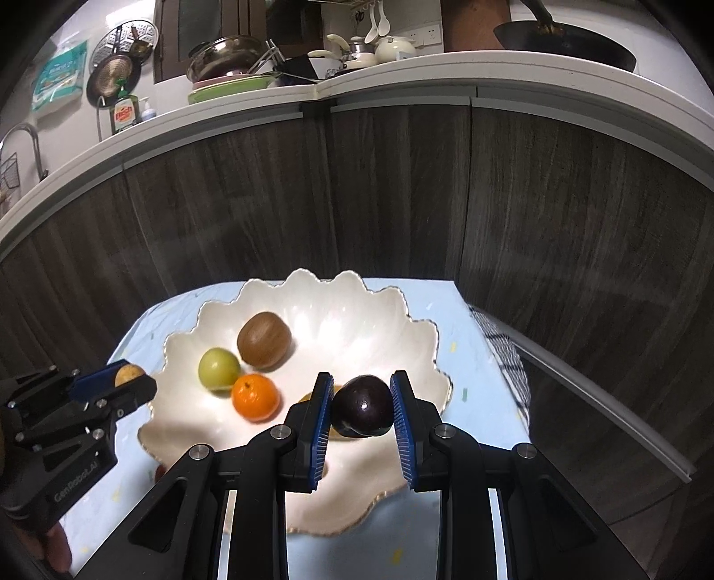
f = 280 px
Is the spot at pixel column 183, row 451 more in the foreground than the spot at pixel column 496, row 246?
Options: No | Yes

Yes

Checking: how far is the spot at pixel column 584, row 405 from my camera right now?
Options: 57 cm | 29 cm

29 cm

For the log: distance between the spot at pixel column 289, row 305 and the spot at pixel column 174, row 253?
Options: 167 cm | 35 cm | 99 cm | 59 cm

35 cm

